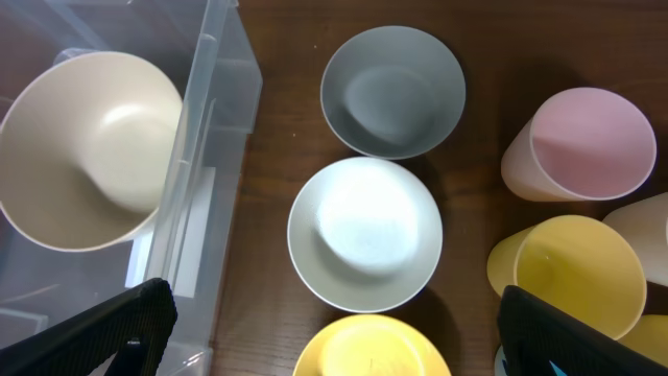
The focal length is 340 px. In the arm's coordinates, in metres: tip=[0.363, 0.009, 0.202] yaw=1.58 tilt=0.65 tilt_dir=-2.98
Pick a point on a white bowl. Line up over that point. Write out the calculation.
White bowl: pixel (365, 226)
Going straight down, the gripper lands at: (358, 277)
Offset right in the picture: about 0.006 m
Offset up in the picture: about 0.045 m
Picture right, in the arm's axes = (cos(yaw), sin(yaw)) = (cos(1.58), sin(1.58)) = (-0.009, 1.000)
Picture up, in the arm's axes = (-sin(yaw), cos(yaw)) = (-1.000, -0.009)
Move = offset right * picture right + offset up * picture up = 0.006 * (-0.009, 1.000) + 0.045 * (-1.000, -0.009) = (-0.045, 0.006) m
Target = tip + move = (0.363, 0.009) + (-0.045, 0.006) = (0.318, 0.015) m
Length of the move = sqrt((-0.045)^2 + 0.006^2) = 0.045 m
Already lined up (within 0.02 m)? 0.045 >= 0.02, so no
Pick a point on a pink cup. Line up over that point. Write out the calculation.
Pink cup: pixel (580, 155)
Going straight down, the gripper lands at: (358, 277)
Offset right in the picture: about 0.183 m
Offset up in the picture: about 0.098 m
Picture right, in the arm's axes = (cos(yaw), sin(yaw)) = (cos(1.58), sin(1.58)) = (-0.009, 1.000)
Picture up, in the arm's axes = (-sin(yaw), cos(yaw)) = (-1.000, -0.009)
Move = offset right * picture right + offset up * picture up = 0.183 * (-0.009, 1.000) + 0.098 * (-1.000, -0.009) = (-0.100, 0.182) m
Target = tip + move = (0.363, 0.009) + (-0.100, 0.182) = (0.263, 0.191) m
Length of the move = sqrt((-0.100)^2 + 0.182^2) = 0.208 m
Already lined up (within 0.02 m)? 0.208 >= 0.02, so no
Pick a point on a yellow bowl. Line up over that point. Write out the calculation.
Yellow bowl: pixel (367, 345)
Going straight down, the gripper lands at: (358, 277)
Offset right in the picture: about 0.006 m
Offset up in the picture: about -0.056 m
Picture right, in the arm's axes = (cos(yaw), sin(yaw)) = (cos(1.58), sin(1.58)) = (-0.009, 1.000)
Picture up, in the arm's axes = (-sin(yaw), cos(yaw)) = (-1.000, -0.009)
Move = offset right * picture right + offset up * picture up = 0.006 * (-0.009, 1.000) + (-0.056) * (-1.000, -0.009) = (0.056, 0.007) m
Target = tip + move = (0.363, 0.009) + (0.056, 0.007) = (0.419, 0.016) m
Length of the move = sqrt(0.056^2 + 0.007^2) = 0.056 m
Already lined up (within 0.02 m)? 0.056 >= 0.02, so no
